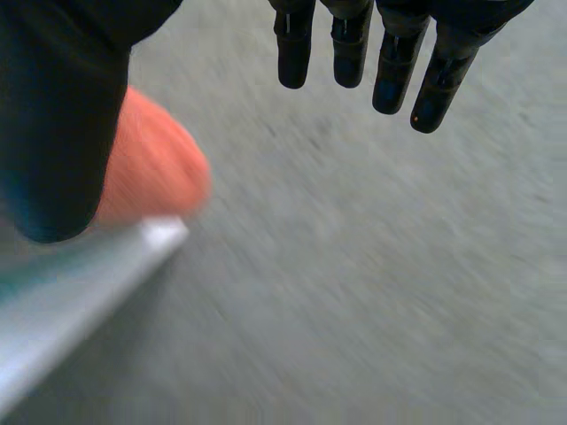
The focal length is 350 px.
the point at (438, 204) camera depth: 60 centimetres.
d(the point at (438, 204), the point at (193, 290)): 46 centimetres.
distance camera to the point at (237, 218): 60 centimetres.
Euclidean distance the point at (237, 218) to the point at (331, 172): 18 centimetres.
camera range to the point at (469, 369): 66 centimetres.
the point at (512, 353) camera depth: 65 centimetres.
